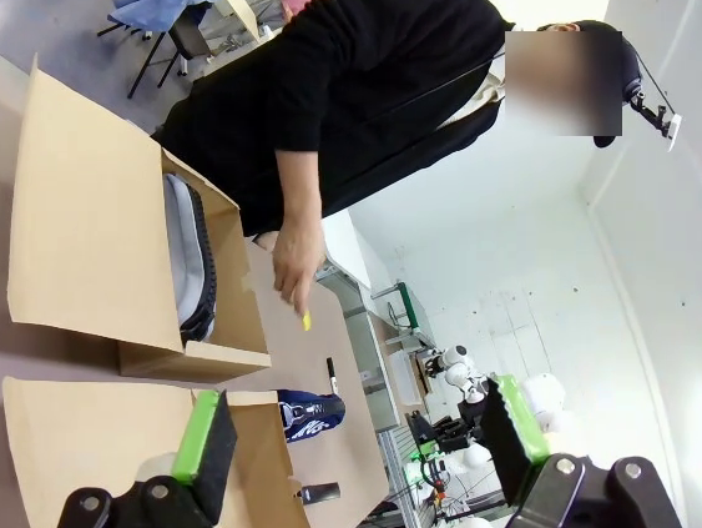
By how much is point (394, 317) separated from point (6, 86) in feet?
7.911

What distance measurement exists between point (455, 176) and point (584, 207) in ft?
4.380

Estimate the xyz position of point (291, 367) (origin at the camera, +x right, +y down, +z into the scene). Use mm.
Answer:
(-112, 195, 833)

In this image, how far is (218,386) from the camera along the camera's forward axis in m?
0.580

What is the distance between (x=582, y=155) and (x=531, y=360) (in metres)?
1.709

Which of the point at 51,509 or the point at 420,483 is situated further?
the point at 420,483

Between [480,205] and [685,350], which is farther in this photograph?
[480,205]

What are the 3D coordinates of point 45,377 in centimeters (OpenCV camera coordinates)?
(-26.1, 9.6, 31.8)

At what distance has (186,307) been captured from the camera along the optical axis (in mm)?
426

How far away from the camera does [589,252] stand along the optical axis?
11.485 feet

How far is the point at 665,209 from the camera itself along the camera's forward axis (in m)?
2.542

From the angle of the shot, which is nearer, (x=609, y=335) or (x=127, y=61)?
(x=127, y=61)

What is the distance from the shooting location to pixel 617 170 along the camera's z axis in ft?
9.908

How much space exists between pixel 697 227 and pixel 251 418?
2876 mm

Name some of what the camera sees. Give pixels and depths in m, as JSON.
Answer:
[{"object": "pale wall", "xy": [686, 159], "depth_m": 2.198}, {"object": "cardboard box", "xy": [89, 221], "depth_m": 0.320}]

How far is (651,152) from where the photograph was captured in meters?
2.547

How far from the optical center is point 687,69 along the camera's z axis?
1.910m

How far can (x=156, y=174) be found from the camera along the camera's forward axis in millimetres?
445
